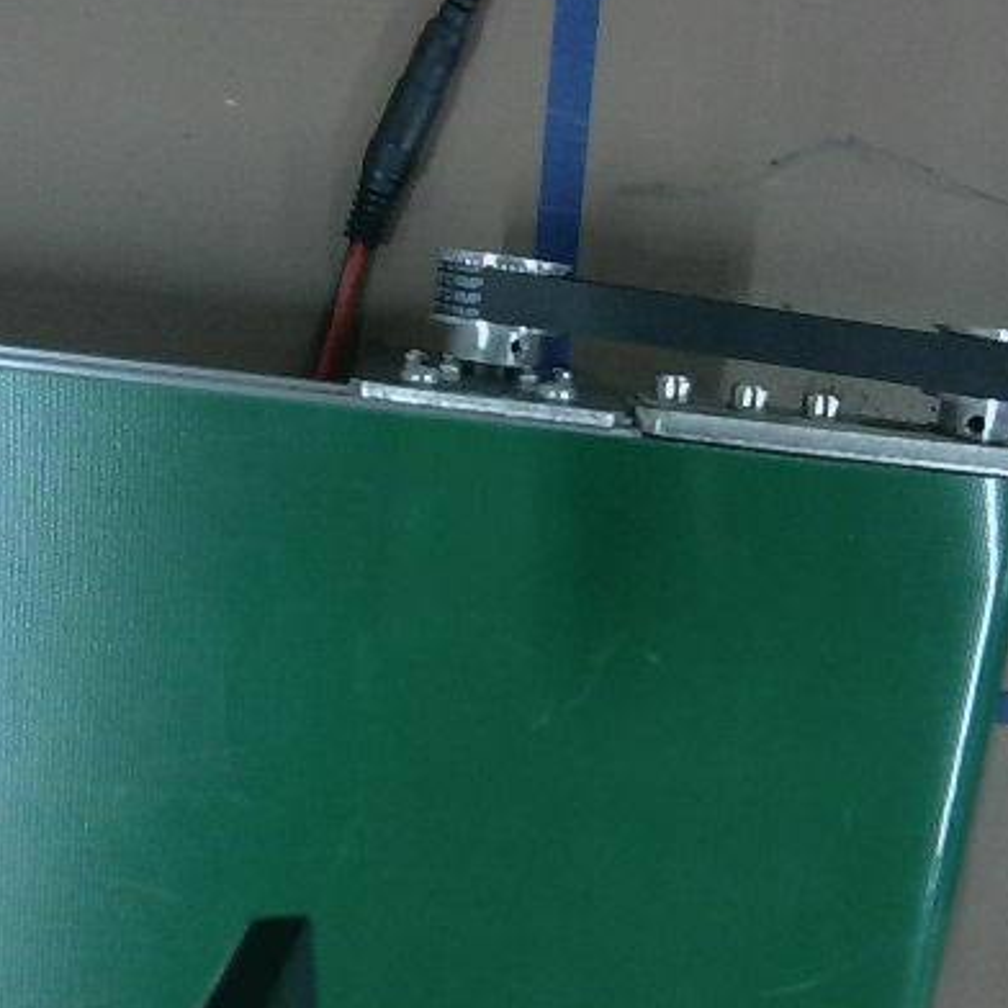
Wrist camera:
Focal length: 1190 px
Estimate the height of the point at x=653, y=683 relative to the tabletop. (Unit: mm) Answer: 69
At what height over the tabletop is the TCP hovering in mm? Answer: 134
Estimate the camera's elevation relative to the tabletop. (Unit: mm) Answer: 277
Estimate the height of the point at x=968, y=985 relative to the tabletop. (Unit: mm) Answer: 0
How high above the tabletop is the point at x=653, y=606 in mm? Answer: 69
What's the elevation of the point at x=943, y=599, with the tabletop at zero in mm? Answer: 69
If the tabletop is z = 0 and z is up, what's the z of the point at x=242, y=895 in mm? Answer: 68
